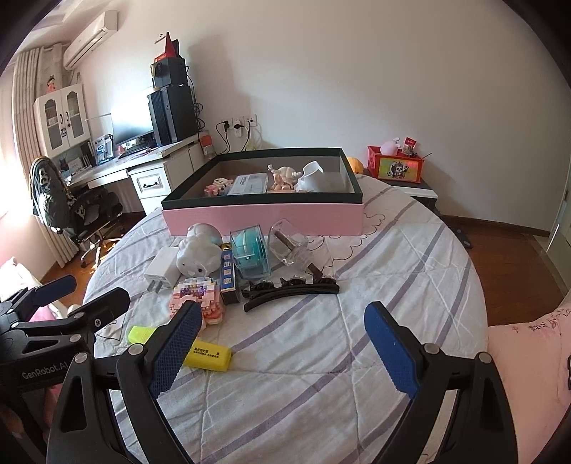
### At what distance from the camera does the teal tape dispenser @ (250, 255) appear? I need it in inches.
8.2

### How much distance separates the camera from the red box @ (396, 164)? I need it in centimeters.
110.4

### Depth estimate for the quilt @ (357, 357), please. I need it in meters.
0.147

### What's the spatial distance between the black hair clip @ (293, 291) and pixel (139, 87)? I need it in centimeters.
197.7

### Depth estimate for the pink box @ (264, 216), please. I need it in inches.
10.8

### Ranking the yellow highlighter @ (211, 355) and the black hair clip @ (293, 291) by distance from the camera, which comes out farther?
black hair clip

